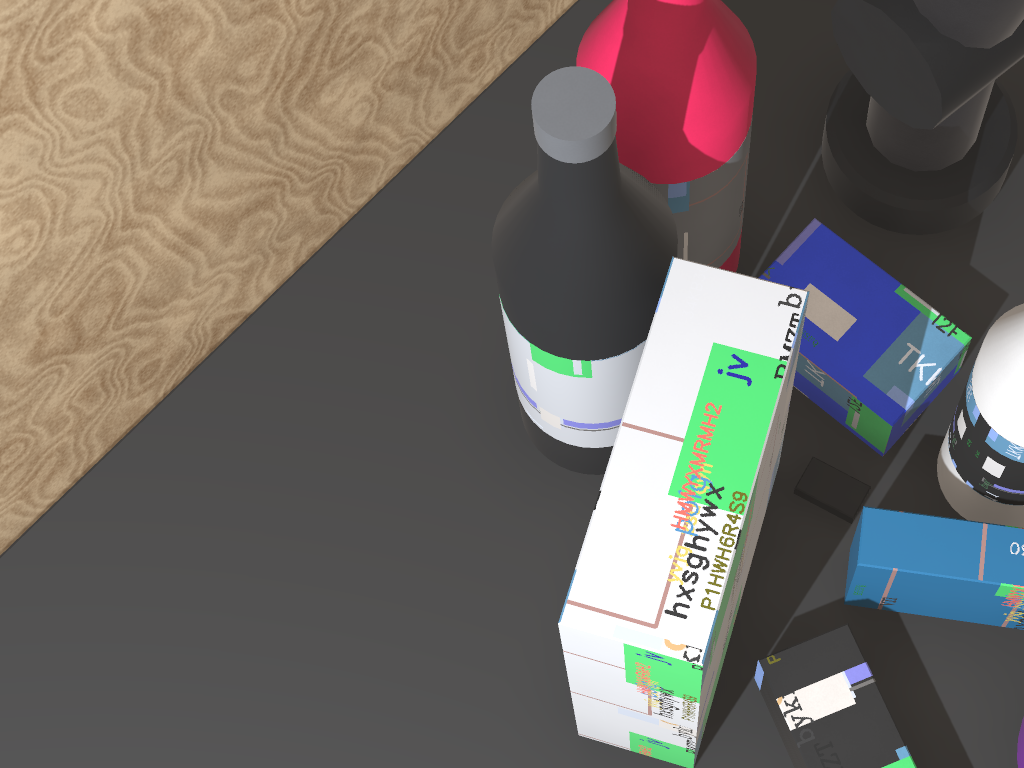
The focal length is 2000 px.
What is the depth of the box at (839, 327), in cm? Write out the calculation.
Real size ≈ 10.0 cm
Endpoints: (766, 269), (931, 400)
Apparent size = √((931 − 766)² + (400 − 269)²) = 211 px
Depth = focal length × real size ÷ apparent size = 2000 × 10.0 ÷ 211 = 94.8 cm
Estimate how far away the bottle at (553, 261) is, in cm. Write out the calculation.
Real size ≈ 7.1 cm
Endpoints: (492, 243), (660, 293)
Apparent size = √((660 − 492)² + (293 − 243)²) = 175 px
Depth = focal length × real size ÷ apparent size = 2000 × 7.1 ÷ 175 = 81.1 cm
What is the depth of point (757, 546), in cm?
95.7
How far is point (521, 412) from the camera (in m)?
0.97
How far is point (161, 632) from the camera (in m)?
0.96
